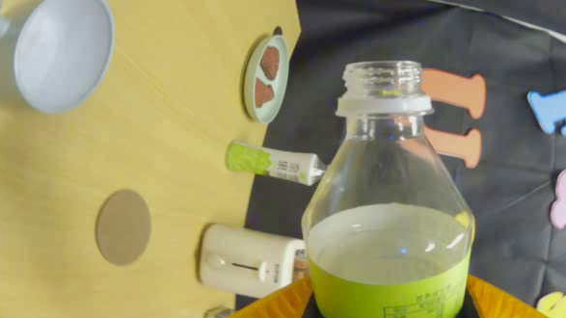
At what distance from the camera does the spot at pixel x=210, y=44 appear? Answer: 47.9 centimeters
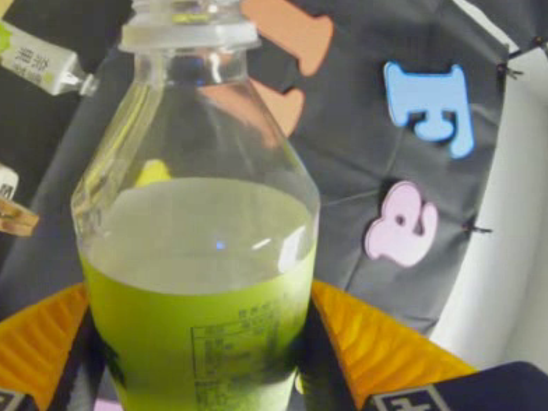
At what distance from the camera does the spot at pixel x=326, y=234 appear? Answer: 106.6 centimeters
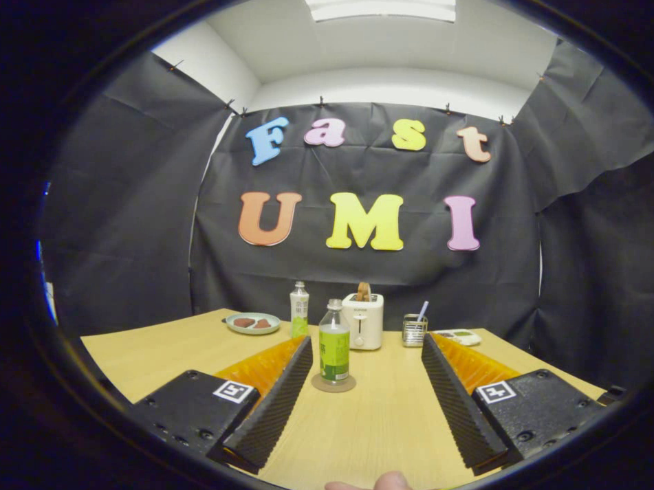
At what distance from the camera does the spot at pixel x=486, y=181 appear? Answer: 85.0 centimeters
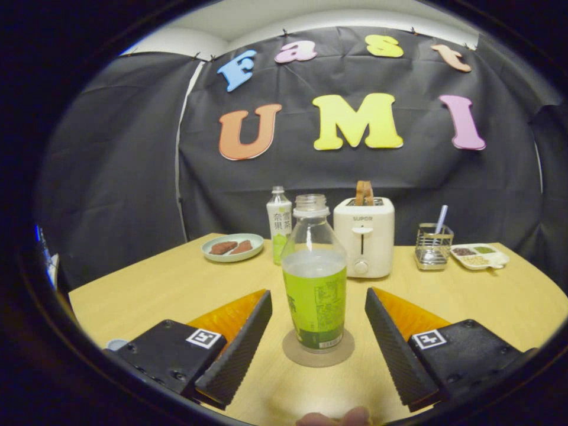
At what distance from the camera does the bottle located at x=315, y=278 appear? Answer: 15.2 centimeters
